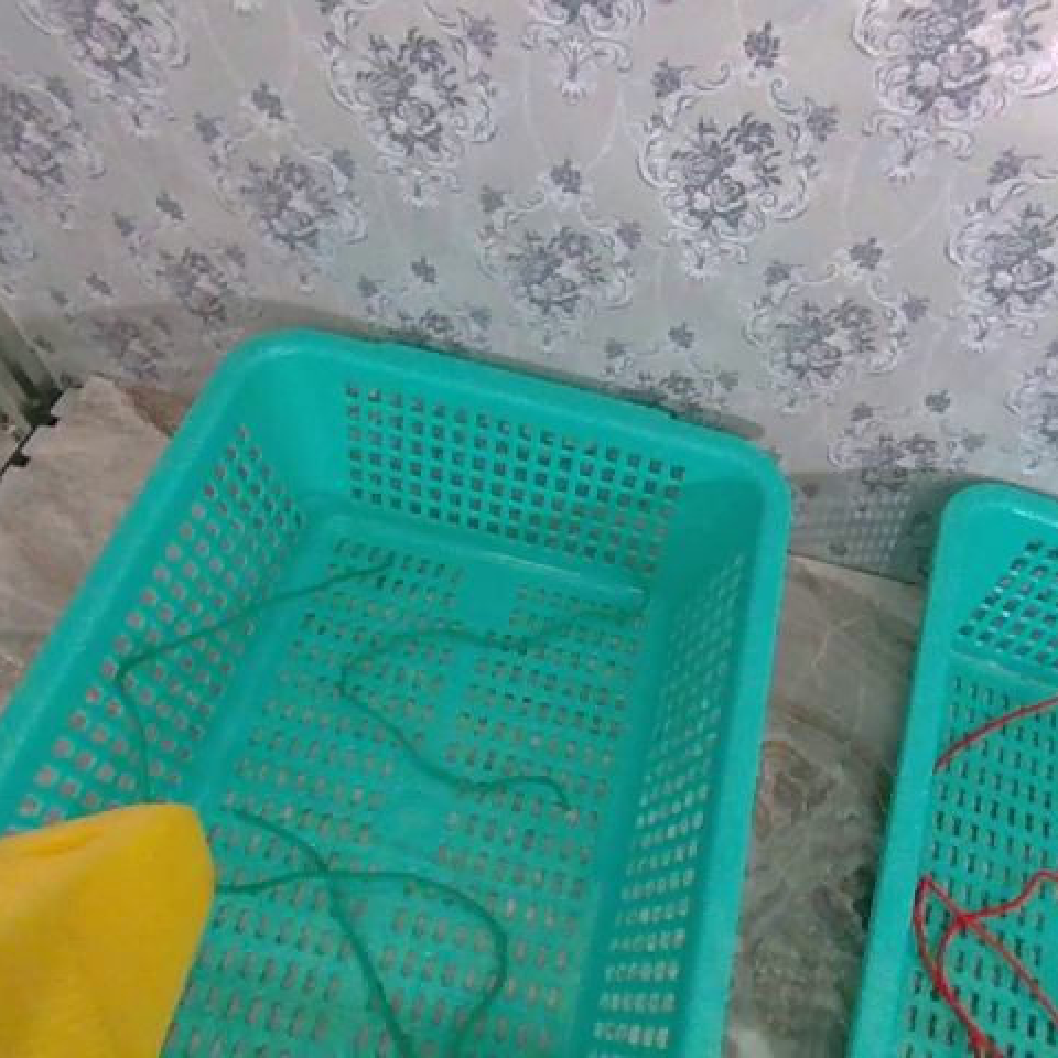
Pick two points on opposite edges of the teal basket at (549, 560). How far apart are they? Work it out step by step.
Physical size ≈ 26.4 cm
Edges: (34, 666), (758, 760)
Size in the image = √((758 - 34)² + (760 - 666)²) = 730 px
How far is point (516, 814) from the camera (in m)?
0.401
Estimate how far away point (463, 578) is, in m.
0.458
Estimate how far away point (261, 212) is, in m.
0.370
